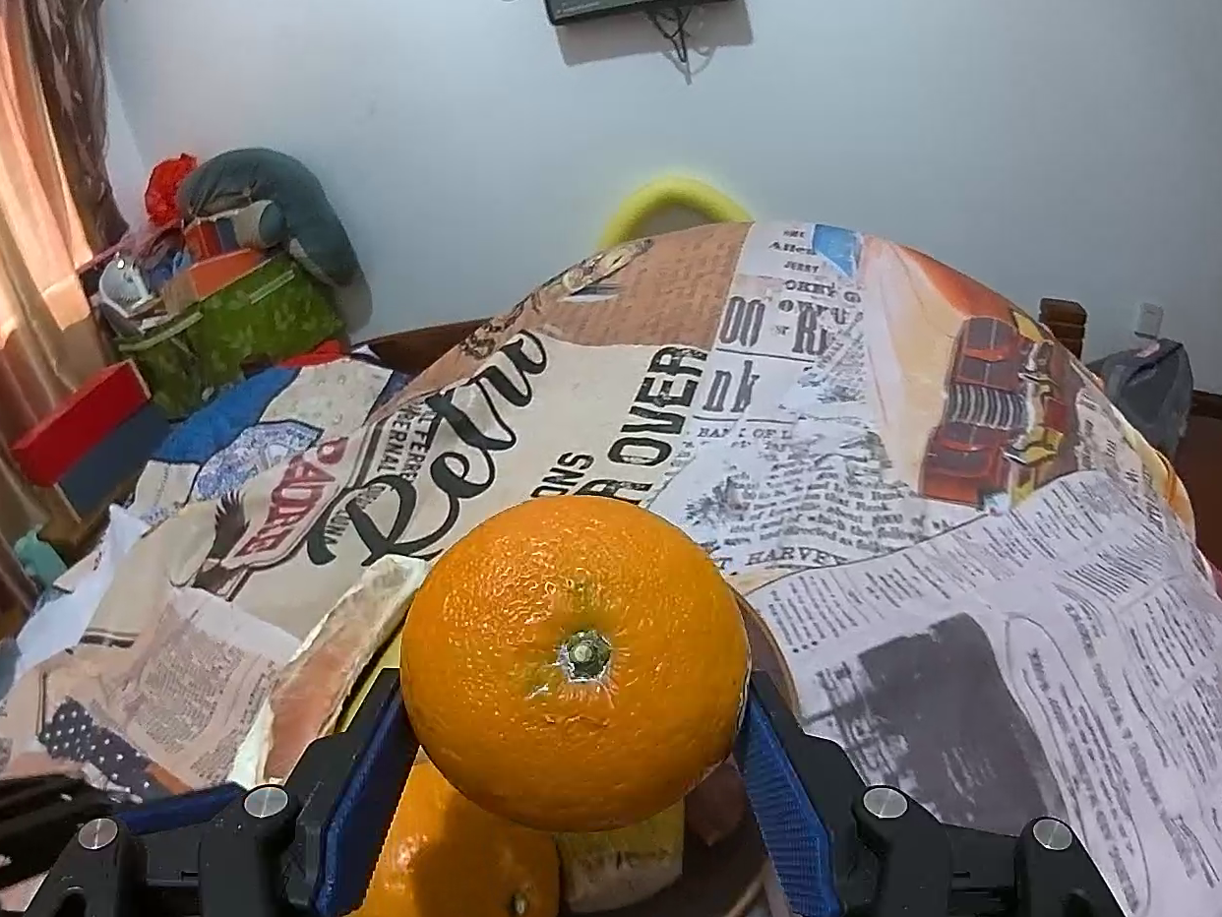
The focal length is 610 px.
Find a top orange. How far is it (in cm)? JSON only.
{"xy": [574, 647], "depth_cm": 9.1}
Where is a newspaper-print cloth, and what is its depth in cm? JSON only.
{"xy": [994, 608], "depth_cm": 20.2}
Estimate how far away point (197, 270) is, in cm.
120.7
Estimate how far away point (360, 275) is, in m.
1.553
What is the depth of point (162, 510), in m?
0.770
